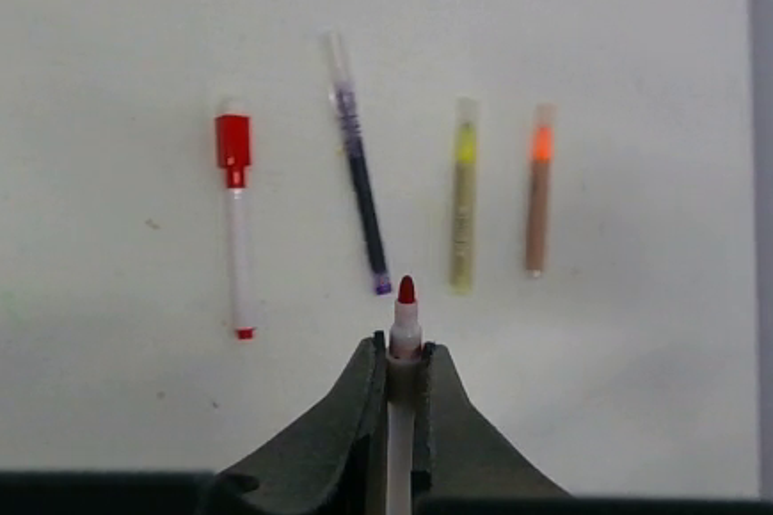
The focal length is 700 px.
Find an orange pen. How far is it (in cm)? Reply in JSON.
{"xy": [539, 190], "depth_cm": 47.6}
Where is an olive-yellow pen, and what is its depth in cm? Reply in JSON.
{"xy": [461, 194], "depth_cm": 42.7}
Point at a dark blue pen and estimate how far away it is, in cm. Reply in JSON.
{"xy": [356, 173], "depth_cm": 37.5}
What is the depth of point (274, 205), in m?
0.347
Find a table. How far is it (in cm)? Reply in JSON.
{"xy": [50, 341], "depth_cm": 27.9}
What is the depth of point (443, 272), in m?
0.422
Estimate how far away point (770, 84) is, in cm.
74.0
